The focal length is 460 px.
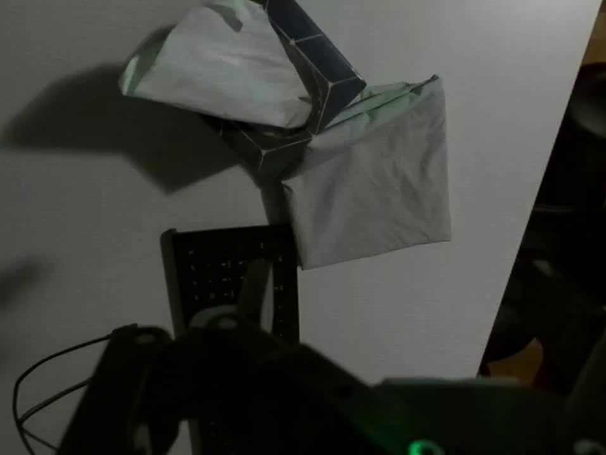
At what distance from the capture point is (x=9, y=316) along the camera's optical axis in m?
0.548

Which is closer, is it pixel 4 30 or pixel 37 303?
pixel 4 30

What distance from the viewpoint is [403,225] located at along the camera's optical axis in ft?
1.731

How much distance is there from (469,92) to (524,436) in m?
0.478

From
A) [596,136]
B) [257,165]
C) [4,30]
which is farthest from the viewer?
[596,136]

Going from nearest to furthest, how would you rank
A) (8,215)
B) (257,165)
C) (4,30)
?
(257,165) < (4,30) < (8,215)

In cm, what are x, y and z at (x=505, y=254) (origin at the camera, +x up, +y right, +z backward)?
(-3.4, 25.4, -57.8)

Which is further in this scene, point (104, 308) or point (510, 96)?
point (104, 308)

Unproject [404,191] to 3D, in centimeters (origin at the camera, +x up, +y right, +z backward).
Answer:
(4.0, 11.4, -51.4)

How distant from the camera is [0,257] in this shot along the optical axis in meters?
0.520

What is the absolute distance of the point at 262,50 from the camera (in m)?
0.340

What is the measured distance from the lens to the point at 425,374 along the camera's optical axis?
63.6 centimetres

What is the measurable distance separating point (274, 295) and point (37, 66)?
34.1cm

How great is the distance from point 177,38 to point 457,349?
524 mm

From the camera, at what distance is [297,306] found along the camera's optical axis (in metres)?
0.569

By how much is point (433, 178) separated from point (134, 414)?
0.470m

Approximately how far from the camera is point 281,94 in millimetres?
356

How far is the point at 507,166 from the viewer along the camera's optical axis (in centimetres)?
53.5

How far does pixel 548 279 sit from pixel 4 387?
0.660 metres

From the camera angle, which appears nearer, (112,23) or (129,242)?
(112,23)

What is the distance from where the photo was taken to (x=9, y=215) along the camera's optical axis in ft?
1.651

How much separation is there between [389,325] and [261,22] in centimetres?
40.9

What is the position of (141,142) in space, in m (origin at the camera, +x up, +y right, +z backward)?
(0.089, -0.169, -0.488)
